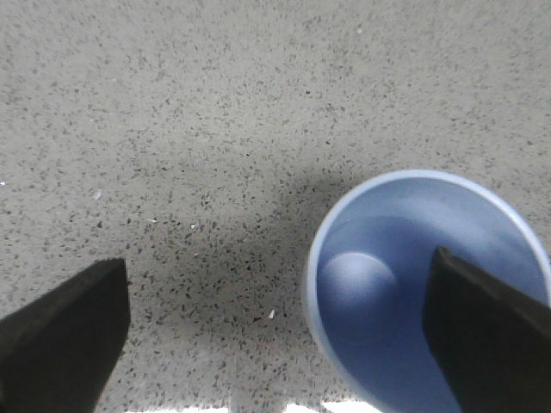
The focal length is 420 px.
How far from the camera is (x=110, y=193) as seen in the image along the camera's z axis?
9.57 inches

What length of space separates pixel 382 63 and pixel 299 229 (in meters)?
0.124

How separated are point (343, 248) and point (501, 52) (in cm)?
17.4

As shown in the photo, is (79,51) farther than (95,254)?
Yes

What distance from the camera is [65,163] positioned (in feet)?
0.809

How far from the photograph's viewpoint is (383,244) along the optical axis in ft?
0.730

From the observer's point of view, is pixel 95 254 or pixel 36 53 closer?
pixel 95 254

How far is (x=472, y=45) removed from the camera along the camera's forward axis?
28.4 cm

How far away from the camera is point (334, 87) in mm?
270

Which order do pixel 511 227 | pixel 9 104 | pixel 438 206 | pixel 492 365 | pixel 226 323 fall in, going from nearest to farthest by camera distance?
pixel 492 365 < pixel 511 227 < pixel 438 206 < pixel 226 323 < pixel 9 104

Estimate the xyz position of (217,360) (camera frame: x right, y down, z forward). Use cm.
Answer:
(-3.1, 9.0, 22.1)

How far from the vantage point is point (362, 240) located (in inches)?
8.90

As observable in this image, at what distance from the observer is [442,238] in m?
0.181

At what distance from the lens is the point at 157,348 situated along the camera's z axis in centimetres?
22.1

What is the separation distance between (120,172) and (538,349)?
22.5cm

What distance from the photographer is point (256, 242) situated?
23.9cm

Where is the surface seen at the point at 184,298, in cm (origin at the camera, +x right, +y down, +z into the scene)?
(-4.9, 6.0, 22.9)

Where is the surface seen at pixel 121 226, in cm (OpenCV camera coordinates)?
(-8.7, 2.2, 23.8)

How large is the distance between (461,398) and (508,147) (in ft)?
0.709

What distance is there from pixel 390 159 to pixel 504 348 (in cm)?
19.0

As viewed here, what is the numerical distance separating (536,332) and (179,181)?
20.6 centimetres

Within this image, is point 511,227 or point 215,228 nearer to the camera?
point 511,227

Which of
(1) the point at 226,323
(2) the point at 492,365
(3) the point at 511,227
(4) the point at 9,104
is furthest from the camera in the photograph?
(4) the point at 9,104
